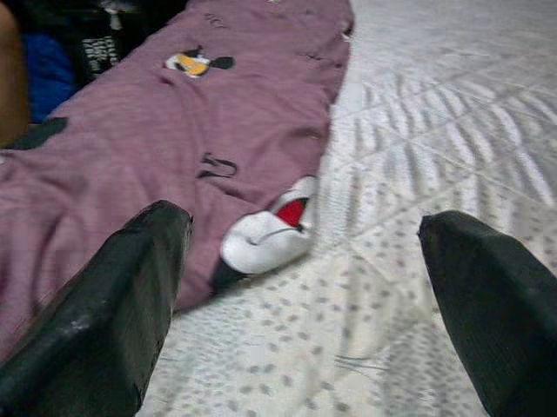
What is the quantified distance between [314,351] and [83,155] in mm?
333

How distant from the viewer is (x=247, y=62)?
2.041 ft

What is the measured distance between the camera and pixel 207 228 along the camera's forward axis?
29.8 centimetres

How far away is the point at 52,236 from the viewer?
0.809 ft

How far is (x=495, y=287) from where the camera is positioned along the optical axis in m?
0.069

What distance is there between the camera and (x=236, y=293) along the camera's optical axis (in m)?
0.296

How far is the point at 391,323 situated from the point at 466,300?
0.693 ft

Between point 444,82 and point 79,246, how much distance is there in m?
0.608

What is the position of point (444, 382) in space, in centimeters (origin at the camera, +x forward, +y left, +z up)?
(24.0, -11.2, -12.1)

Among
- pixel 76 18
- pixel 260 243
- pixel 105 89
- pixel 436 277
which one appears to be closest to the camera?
pixel 436 277

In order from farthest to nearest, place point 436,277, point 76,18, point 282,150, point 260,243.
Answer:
point 76,18 → point 282,150 → point 260,243 → point 436,277

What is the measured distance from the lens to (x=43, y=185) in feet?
0.988

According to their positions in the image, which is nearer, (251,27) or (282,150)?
(282,150)

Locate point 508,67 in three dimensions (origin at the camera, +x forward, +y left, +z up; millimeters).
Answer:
(664, -428, 258)

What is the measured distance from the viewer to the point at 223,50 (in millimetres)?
681

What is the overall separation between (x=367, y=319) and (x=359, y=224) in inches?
4.17

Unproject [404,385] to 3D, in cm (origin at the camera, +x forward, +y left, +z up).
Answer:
(23.9, -8.4, -12.2)

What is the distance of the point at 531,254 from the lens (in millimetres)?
70

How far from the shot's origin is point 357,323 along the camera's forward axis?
274 millimetres

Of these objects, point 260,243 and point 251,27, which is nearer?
point 260,243

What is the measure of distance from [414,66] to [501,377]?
706 mm

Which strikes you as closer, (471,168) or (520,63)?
(471,168)

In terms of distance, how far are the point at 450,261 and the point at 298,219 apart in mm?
233
